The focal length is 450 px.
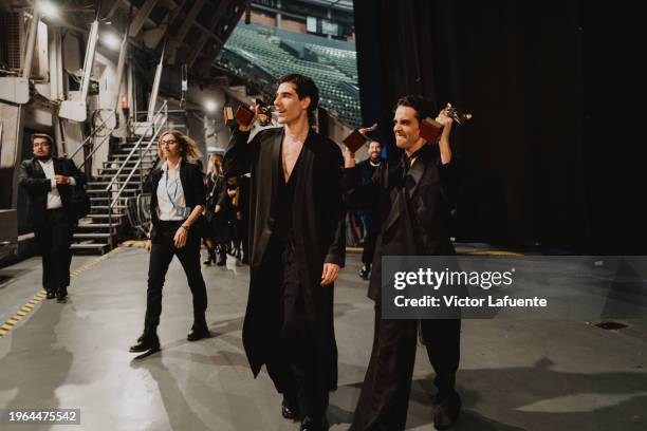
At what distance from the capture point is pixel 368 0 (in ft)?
29.8

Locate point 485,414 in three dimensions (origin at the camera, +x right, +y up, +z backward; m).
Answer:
(0.92, -1.13, -2.52)

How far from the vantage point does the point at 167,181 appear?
382 centimetres

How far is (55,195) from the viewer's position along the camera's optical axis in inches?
207

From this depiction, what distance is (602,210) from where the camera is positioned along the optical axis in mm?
5395

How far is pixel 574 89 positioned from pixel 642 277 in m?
2.57

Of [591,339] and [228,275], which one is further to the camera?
[228,275]

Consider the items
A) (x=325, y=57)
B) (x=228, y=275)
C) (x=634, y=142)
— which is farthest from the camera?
(x=325, y=57)

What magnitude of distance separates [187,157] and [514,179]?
17.6 ft

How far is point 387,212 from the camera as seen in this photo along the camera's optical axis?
2.31 meters

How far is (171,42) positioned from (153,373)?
18388mm

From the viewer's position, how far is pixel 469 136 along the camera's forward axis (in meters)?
7.87

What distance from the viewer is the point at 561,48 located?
6.20 meters

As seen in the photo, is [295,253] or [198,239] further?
[198,239]

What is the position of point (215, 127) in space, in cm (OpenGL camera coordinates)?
(-527, 429, -2167)

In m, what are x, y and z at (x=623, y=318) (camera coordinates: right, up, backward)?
(2.90, -1.00, -4.32)

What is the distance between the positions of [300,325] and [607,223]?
4.74 meters

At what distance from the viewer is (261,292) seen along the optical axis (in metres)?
2.38

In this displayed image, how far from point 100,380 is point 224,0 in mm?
22902

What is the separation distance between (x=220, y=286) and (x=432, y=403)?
392 cm

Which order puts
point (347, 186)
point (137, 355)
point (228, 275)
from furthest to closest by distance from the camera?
point (228, 275) > point (137, 355) > point (347, 186)

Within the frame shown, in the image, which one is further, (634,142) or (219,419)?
(634,142)

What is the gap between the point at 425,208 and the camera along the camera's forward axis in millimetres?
2219
